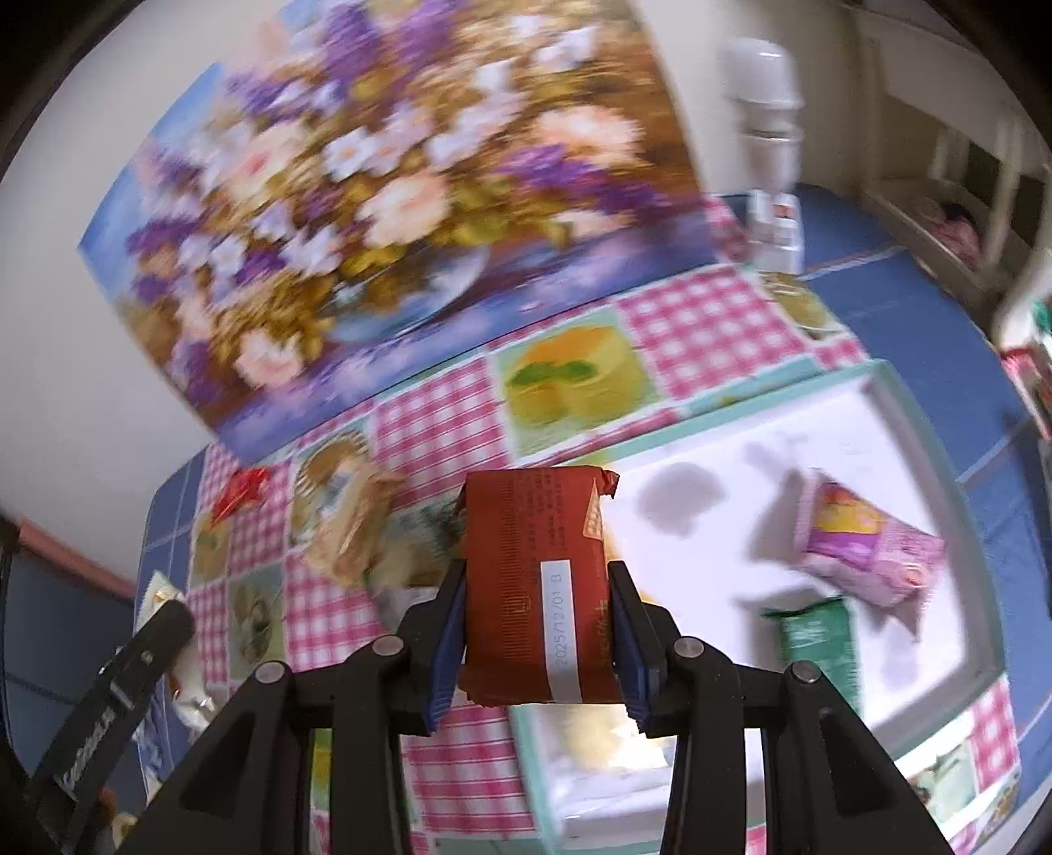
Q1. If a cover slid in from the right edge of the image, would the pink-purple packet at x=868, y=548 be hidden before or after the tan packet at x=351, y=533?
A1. before

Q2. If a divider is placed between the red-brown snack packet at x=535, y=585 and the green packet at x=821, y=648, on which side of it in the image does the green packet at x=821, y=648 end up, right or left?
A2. right

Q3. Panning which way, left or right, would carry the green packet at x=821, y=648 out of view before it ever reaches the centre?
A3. left

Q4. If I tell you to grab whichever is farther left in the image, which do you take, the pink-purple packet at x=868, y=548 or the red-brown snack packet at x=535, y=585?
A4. the red-brown snack packet

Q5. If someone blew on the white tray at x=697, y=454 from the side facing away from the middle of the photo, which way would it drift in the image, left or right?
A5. left

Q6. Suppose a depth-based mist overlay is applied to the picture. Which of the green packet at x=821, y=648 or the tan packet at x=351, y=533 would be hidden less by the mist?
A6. the green packet

